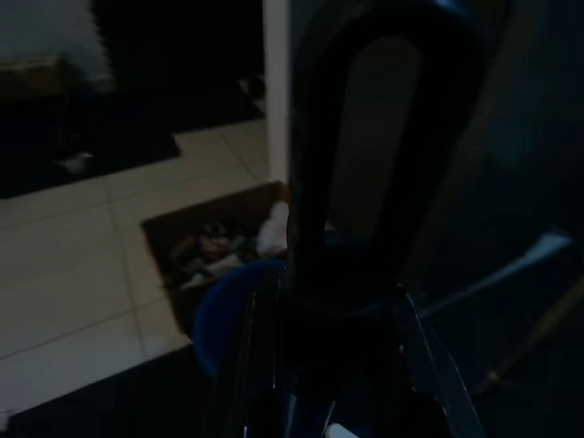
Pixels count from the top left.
Q1. what depth is the surface at 138,276 at
[millimeters] Just the number.
A1. 1063

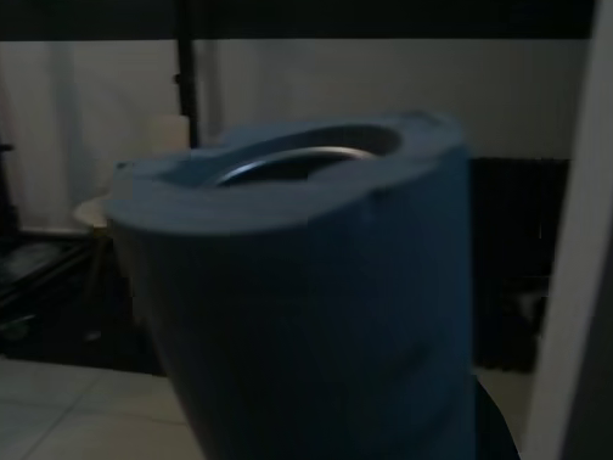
Q2. what depth is the surface at 259,313 at
[millimeters] Just the number.
A2. 70

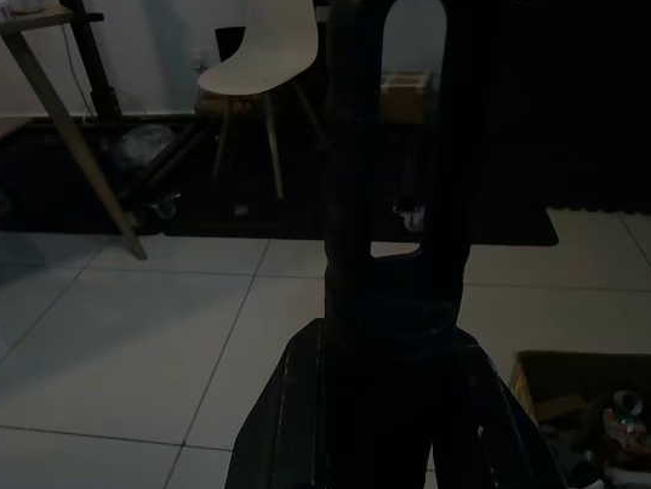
Q3. what depth is the surface at 26,352 at
[millimeters] Just the number.
A3. 1189

